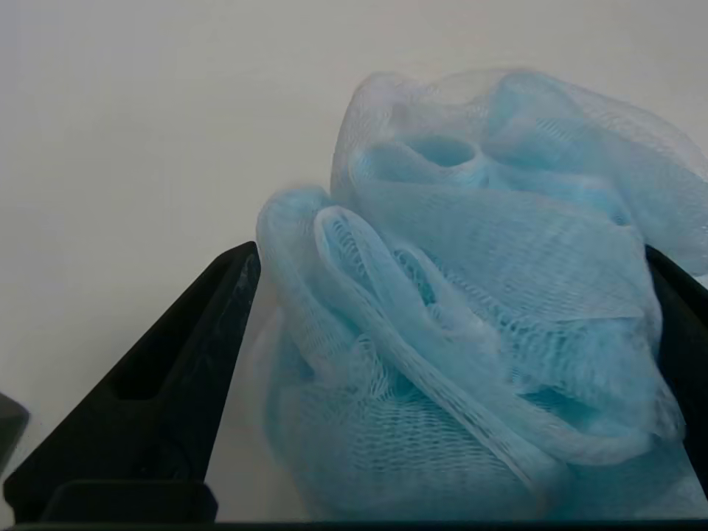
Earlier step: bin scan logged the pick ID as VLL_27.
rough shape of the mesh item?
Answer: rounded, ruffled bundle
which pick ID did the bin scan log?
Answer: VLL_27
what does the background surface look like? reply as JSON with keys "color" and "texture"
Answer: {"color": "off-white", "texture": "plain, smooth"}
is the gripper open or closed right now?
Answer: open
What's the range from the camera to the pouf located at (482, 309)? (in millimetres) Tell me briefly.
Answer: 88 millimeters from the camera.
